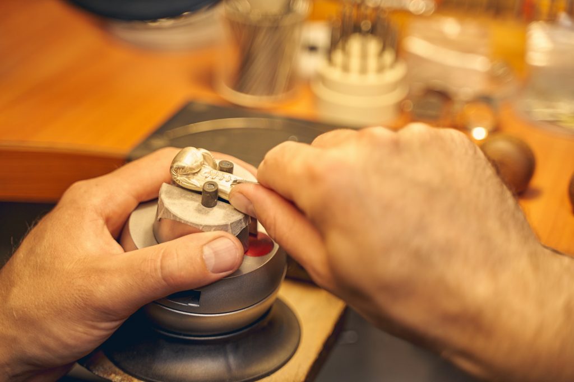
Taking 70 cm as the threshold, is the silver jewelry piece near (201,171) beyond it from the camera?
A: No B: Yes
Answer: A
Taking 100 cm as the threshold, is the brown wooden knob near (510,160) beyond it from the camera?
A: No B: Yes
Answer: A
Taking 30 cm as the threshold, is the spot at (259,200) beyond it from the camera?
A: Yes B: No
Answer: A
Taking 20 cm as the threshold, is the spot at (239,199) beyond it from the camera?
A: No B: Yes
Answer: B
Taking 110 cm as the threshold, is the spot at (255,197) beyond it from the camera?
A: Yes B: No
Answer: B
Taking 87 cm as the threshold, is the spot at (50,283) beyond it from the camera?
A: No B: Yes
Answer: A
How far off is the silver jewelry piece near (201,171) from the brown wooden knob near (510,160)?
A: 5 cm B: 11 cm C: 51 cm D: 24 cm
Answer: D
